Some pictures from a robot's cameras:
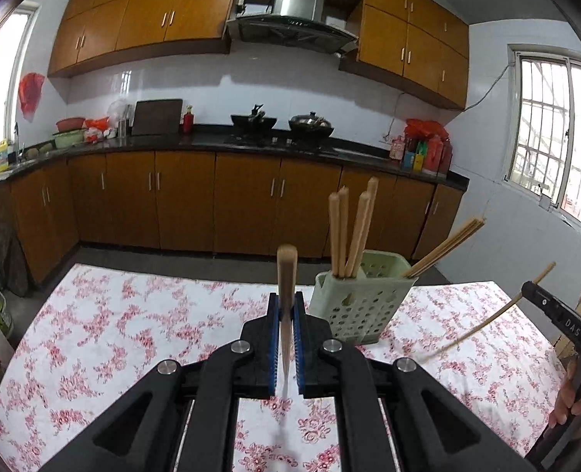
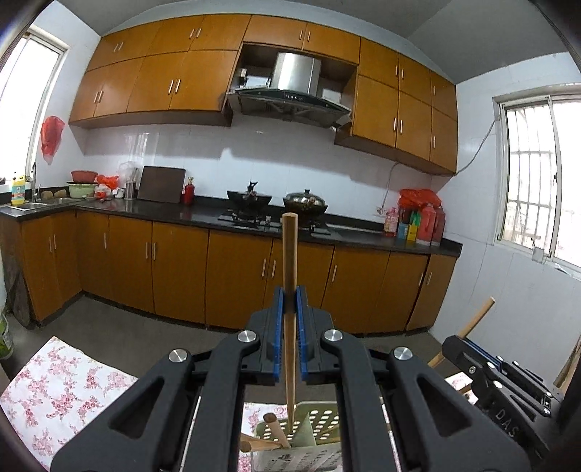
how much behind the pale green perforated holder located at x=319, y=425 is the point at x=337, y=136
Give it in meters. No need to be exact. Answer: 1.5 m
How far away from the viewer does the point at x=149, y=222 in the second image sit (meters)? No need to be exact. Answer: 1.2 m
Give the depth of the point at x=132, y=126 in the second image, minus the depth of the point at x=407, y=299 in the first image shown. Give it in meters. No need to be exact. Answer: 1.0 m
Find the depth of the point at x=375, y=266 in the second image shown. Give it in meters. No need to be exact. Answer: 1.4 m
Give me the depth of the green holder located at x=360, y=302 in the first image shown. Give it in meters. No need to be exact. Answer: 0.3 m
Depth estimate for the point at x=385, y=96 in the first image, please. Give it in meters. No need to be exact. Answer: 1.7 m
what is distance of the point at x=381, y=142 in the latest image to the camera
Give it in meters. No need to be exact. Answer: 1.5 m
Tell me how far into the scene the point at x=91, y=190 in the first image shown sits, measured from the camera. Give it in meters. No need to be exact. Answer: 1.2 m
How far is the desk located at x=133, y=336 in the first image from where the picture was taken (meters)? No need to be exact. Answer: 0.3 m
